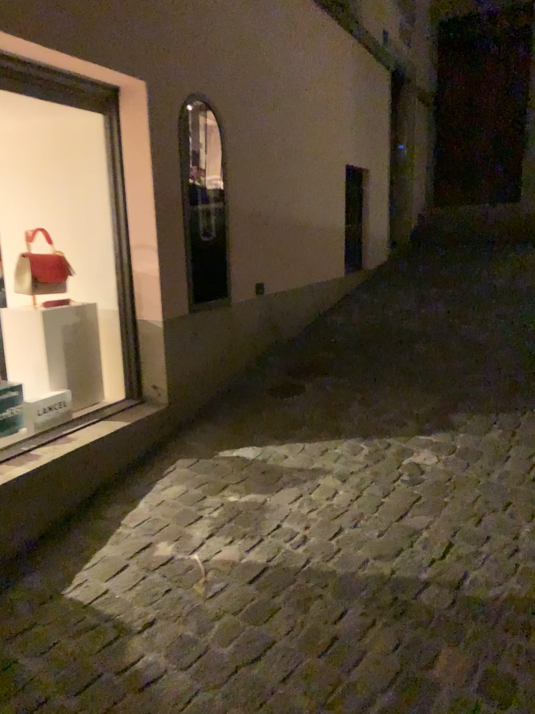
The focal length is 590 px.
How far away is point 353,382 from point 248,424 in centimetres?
71

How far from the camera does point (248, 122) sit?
3.52 m

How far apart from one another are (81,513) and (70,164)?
1.68m

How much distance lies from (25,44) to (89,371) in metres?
1.41

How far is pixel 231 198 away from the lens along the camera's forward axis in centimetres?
339

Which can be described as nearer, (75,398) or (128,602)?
(128,602)

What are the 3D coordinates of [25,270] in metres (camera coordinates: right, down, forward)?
(-1.17, -0.38, 2.84)

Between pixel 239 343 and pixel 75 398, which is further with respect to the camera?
pixel 239 343

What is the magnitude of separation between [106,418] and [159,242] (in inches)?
33.6

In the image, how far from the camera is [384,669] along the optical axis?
4.85 ft

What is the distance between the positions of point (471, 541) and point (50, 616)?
4.38 ft

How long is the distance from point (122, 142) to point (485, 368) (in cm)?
222

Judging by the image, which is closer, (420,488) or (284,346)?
(420,488)

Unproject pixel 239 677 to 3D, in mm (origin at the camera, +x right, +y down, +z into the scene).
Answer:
(-68, 835, 1494)

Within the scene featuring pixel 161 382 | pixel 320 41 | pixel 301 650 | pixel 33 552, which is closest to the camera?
pixel 301 650

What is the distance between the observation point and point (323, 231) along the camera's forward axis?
4.78m

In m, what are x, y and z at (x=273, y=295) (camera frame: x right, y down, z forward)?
(0.05, -0.37, 4.02)

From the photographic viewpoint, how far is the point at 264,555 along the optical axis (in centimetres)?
195

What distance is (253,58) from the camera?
3.51 metres

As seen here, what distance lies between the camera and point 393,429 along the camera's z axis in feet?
8.91

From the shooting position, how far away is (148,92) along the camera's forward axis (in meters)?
2.62

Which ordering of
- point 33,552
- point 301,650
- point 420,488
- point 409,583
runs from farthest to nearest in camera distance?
1. point 420,488
2. point 33,552
3. point 409,583
4. point 301,650

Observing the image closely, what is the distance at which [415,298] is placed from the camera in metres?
4.87
